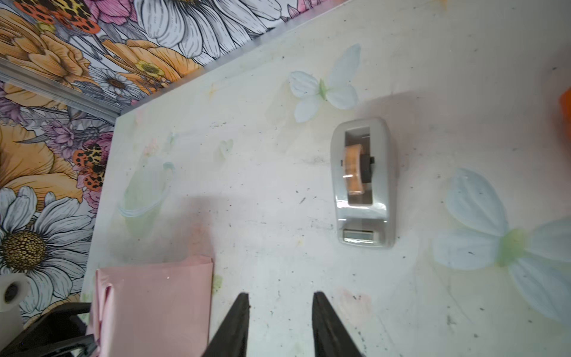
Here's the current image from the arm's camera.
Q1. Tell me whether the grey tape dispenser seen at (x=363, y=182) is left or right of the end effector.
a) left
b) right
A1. b

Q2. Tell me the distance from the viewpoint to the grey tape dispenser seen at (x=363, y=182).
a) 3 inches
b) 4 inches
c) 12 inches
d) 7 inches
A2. d

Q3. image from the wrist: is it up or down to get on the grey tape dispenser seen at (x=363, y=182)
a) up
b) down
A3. a

